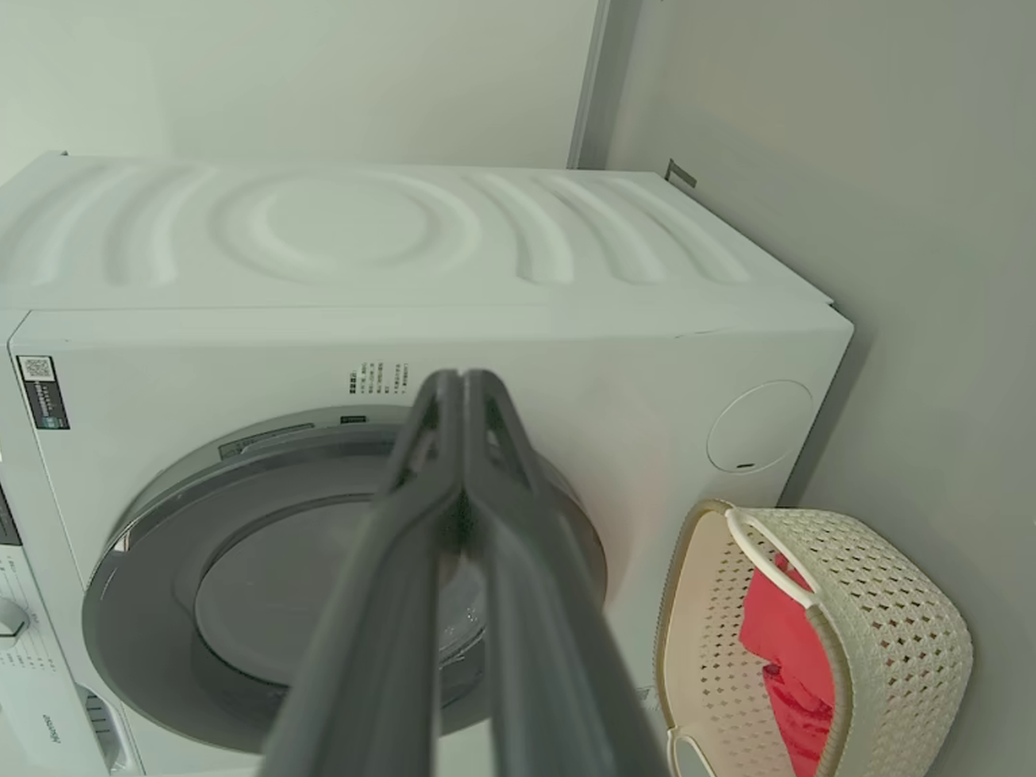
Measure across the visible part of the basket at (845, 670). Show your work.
Physical size ≈ 25.5 cm
Endpoints: (658, 654), (966, 681)
Apparent size = √((966 − 658)² + (681 − 654)²) = 309 px
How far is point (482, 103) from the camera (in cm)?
95.5
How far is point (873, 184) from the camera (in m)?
0.56
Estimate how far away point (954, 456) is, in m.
0.47
